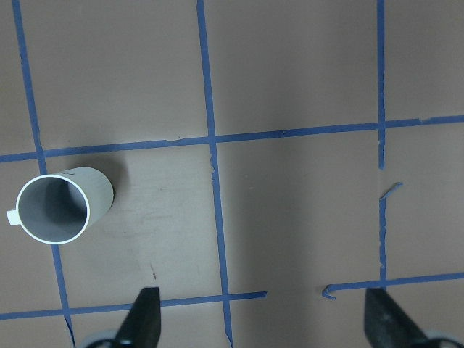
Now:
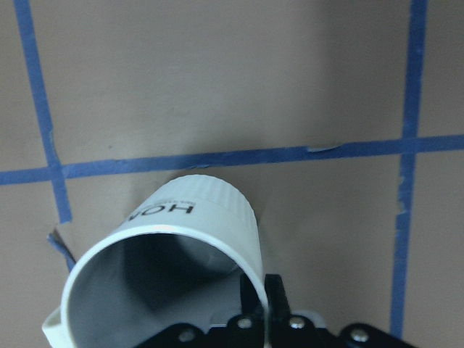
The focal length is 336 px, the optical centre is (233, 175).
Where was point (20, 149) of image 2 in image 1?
[22, 142]
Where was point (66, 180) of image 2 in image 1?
[45, 158]
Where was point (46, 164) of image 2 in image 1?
[35, 150]
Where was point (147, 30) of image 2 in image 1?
[88, 86]
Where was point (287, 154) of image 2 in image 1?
[156, 144]
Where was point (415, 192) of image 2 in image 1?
[217, 161]
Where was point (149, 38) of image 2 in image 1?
[89, 90]
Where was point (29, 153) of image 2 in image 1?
[26, 144]
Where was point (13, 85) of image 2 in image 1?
[20, 111]
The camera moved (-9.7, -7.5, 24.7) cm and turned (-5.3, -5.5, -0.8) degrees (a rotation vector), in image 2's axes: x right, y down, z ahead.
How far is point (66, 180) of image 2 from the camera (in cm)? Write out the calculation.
Same point in image 1: (45, 158)
Lens distortion: small
Without the rotation = (45, 158) rotated by (5.3, 5.5, 0.8) degrees = (84, 126)
Shift in y = 126 - 180 = -54 px
Pixels from centre = 126 - 175 = -49 px
Depth = (focal length * move down - pixels from centre * move ahead) / shift = (336 * (-7.5) - (-49) * 24.7) / (-54) = (-2520 - (-1210.3)) / (-54) = -1309.7 / (-54) = 24.3 cm
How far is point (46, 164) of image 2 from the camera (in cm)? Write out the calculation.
Same point in image 1: (35, 150)
Lens distortion: small
Without the rotation = (35, 150) rotated by (5.3, 5.5, 0.8) degrees = (75, 118)
Shift in y = 118 - 164 = -46 px
Pixels from centre = 118 - 175 = -57 px
Depth = (focal length * move down - pixels from centre * move ahead) / shift = (336 * (-7.5) - (-57) * 24.7) / (-46) = (-2520 - (-1407.9)) / (-46) = -1112.1 / (-46) = 24.2 cm
